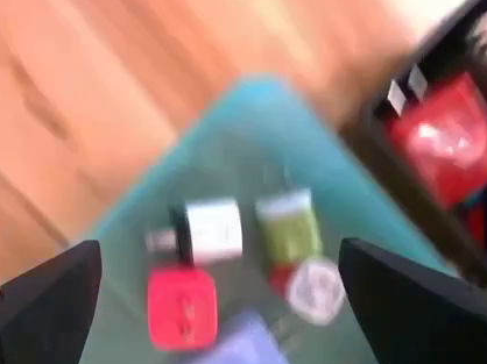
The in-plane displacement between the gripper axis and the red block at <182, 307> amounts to 2 centimetres left and 7 centimetres down.
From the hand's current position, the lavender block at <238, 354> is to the right.
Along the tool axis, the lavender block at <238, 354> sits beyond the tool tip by 6 centimetres.
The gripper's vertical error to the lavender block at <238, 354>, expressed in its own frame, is 10 centimetres down.
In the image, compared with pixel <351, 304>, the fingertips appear higher.
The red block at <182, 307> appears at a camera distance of 19 centimetres.
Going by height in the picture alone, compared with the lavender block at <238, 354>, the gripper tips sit higher.
